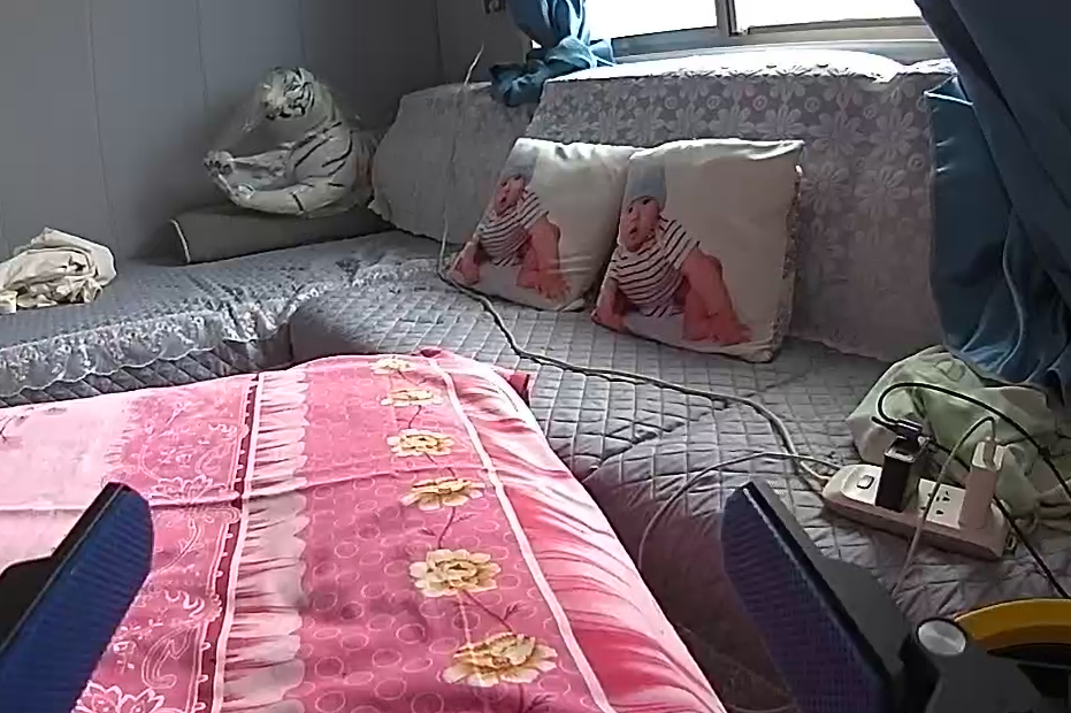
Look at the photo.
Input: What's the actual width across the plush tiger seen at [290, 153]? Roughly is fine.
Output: ~53 cm
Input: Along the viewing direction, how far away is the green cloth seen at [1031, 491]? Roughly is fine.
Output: ~48 cm
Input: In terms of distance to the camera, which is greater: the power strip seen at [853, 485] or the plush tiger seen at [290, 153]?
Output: The plush tiger
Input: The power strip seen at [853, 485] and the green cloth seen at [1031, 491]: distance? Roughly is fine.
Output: ~20 cm
